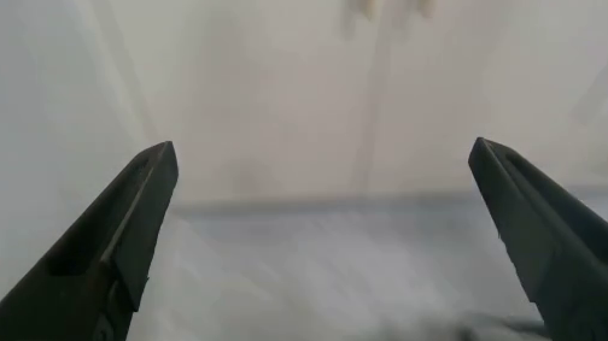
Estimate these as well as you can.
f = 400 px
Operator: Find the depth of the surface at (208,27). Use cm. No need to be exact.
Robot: 59 cm
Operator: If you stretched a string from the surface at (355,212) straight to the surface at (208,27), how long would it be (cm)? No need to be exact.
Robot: 60 cm
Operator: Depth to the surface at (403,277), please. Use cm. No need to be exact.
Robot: 90 cm
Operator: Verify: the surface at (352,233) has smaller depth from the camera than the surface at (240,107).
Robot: No
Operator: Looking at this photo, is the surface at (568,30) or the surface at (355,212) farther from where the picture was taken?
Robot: The surface at (355,212)
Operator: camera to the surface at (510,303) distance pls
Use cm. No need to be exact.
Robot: 86 cm
